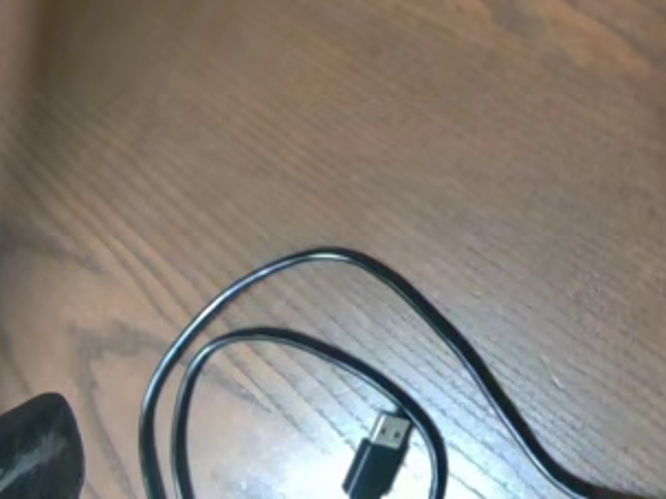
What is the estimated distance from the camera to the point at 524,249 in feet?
0.857

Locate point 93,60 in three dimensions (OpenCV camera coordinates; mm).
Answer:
(-117, -94, 363)

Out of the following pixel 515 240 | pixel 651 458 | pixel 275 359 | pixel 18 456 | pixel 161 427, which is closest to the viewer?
pixel 18 456

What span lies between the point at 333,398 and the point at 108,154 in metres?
0.162

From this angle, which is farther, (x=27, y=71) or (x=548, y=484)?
(x=27, y=71)

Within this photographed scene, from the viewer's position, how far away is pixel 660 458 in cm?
23.4

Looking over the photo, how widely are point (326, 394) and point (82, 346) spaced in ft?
0.410

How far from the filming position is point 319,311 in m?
0.295

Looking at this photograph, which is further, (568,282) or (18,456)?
(568,282)

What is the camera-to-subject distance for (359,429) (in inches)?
11.11

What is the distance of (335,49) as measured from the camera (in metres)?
0.305

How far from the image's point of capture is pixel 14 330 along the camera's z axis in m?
0.364

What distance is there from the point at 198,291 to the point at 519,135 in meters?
0.153

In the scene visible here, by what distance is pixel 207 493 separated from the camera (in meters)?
0.308

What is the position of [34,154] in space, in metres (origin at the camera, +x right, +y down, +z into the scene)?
(-0.147, -0.048, 0.372)

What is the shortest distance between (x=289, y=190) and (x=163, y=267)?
69 mm

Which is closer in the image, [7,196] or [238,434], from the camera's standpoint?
[238,434]

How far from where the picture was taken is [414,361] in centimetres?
27.5

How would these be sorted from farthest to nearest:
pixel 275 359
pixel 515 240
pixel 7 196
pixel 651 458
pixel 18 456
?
pixel 7 196 → pixel 275 359 → pixel 515 240 → pixel 651 458 → pixel 18 456

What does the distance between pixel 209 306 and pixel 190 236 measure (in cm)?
3.4

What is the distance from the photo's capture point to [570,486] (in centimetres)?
24.5

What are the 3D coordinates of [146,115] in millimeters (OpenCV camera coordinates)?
(-87, -63, 345)
